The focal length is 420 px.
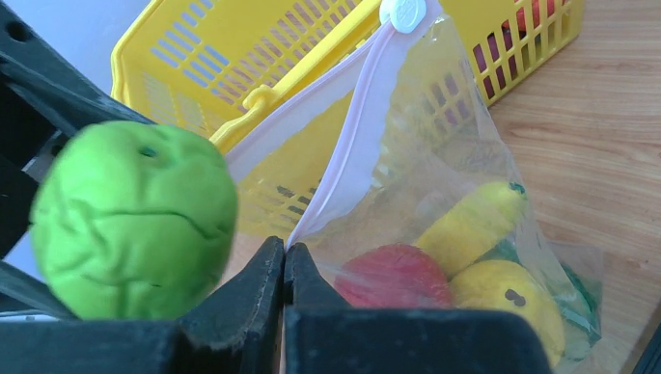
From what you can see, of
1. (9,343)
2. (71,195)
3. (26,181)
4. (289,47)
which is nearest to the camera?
(9,343)

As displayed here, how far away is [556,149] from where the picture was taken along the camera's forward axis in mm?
416

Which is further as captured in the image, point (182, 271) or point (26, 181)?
point (26, 181)

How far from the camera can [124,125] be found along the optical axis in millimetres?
123

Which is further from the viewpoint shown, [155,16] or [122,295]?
[155,16]

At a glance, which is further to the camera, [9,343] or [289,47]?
[289,47]

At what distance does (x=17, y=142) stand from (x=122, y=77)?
1.142 feet

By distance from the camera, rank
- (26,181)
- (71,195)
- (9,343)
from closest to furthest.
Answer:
(9,343) → (71,195) → (26,181)

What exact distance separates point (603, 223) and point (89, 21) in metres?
0.750

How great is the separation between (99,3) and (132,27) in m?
0.216

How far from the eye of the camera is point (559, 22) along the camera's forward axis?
0.407 meters

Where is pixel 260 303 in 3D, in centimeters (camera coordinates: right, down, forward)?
(-1.5, 2.5, 8.7)

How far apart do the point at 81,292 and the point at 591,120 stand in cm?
44.5

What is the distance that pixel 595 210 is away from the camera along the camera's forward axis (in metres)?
0.376

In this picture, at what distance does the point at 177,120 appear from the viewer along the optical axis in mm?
501

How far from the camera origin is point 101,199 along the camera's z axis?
109mm

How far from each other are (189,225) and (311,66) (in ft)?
0.664

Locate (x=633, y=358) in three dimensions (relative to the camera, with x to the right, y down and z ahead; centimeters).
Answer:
(22.9, 13.0, 32.3)

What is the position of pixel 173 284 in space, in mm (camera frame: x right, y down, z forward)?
(-47, 29, 120)

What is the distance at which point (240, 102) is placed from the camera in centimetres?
63.5

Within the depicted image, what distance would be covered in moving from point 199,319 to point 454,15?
1.087 ft

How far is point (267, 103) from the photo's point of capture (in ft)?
0.981

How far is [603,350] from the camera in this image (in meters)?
0.334
